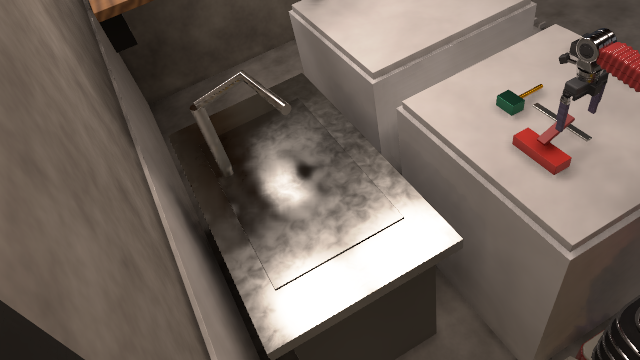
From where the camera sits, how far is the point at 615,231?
1.478m

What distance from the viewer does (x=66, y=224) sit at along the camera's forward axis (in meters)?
0.769

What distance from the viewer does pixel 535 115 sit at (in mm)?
1825

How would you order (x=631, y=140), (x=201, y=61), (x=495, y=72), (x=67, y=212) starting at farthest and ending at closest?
(x=201, y=61), (x=495, y=72), (x=631, y=140), (x=67, y=212)

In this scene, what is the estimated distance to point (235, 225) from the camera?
1949 mm

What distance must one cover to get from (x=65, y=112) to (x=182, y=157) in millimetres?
1158

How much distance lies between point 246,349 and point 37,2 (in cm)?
154.1

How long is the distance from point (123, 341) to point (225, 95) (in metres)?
3.466

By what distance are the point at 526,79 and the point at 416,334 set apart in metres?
1.242

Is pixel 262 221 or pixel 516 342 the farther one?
pixel 516 342

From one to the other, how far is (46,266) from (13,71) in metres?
0.494

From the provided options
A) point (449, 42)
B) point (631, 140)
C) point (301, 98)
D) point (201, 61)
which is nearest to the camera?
point (631, 140)

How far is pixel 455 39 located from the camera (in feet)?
7.280

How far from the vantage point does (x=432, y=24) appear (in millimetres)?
2278

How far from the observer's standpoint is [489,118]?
1.861m

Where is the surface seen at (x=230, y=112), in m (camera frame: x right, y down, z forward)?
(-0.472, -0.356, 2.479)

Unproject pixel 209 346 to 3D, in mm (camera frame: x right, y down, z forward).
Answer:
(-311, 469, 1323)

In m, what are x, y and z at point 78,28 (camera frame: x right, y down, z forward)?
(-1.161, -0.728, 2.257)

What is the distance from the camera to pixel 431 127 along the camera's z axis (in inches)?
74.79

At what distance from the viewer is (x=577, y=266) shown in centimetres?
151.1

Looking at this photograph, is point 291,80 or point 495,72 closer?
point 495,72

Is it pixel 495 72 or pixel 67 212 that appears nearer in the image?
pixel 67 212

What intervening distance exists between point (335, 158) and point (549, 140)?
2.826 ft
